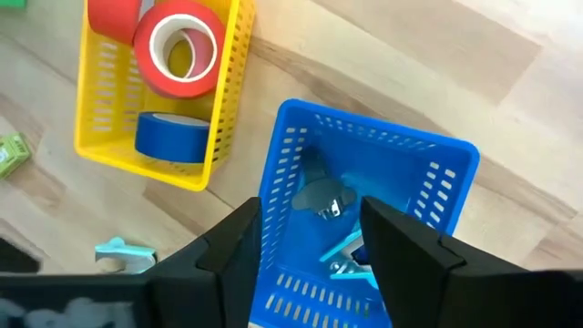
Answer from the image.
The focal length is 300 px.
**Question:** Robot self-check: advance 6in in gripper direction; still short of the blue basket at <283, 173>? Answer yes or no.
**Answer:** no

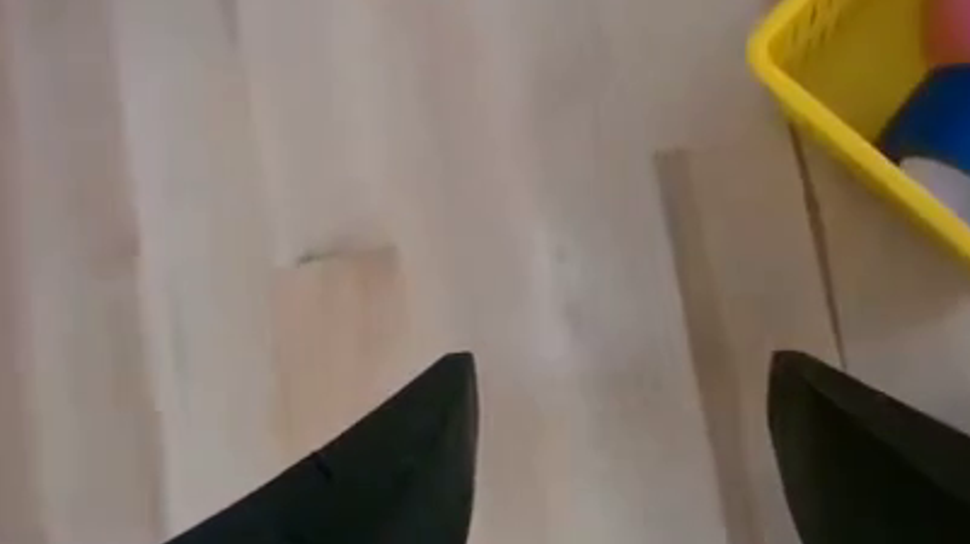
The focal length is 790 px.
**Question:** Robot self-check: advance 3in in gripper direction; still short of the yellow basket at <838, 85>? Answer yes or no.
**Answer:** yes

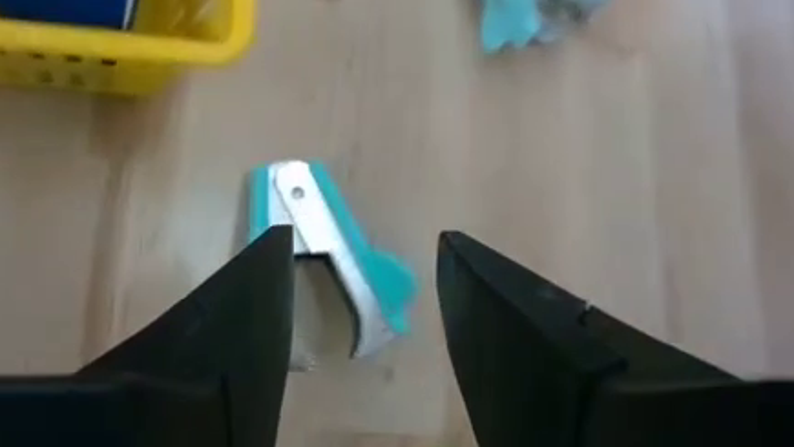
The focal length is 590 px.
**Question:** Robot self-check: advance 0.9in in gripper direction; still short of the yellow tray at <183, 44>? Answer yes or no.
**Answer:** no

